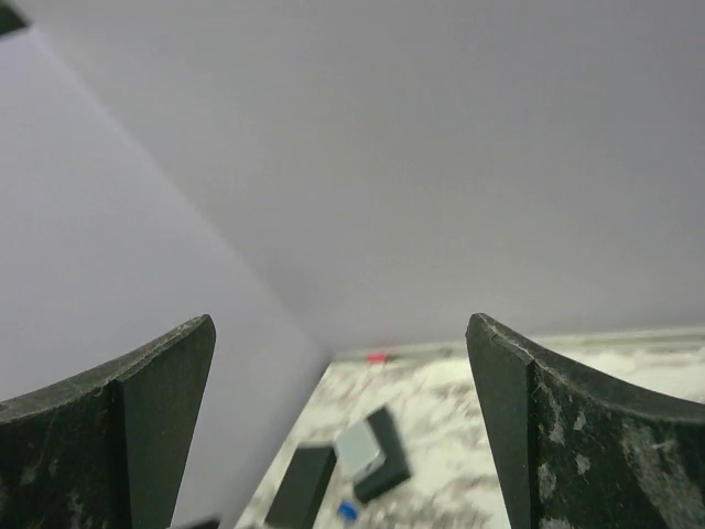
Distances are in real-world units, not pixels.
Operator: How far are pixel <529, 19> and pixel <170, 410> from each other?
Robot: 53.4 cm
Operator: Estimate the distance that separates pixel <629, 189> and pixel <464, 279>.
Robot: 30.1 cm
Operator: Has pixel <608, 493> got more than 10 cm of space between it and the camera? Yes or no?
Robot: no
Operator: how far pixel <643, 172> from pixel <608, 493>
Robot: 57.6 cm
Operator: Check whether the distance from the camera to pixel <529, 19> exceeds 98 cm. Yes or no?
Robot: no
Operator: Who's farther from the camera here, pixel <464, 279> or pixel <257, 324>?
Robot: pixel <257, 324>
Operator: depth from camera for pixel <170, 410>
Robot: 11.3 cm
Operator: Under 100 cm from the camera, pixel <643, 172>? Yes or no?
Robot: yes
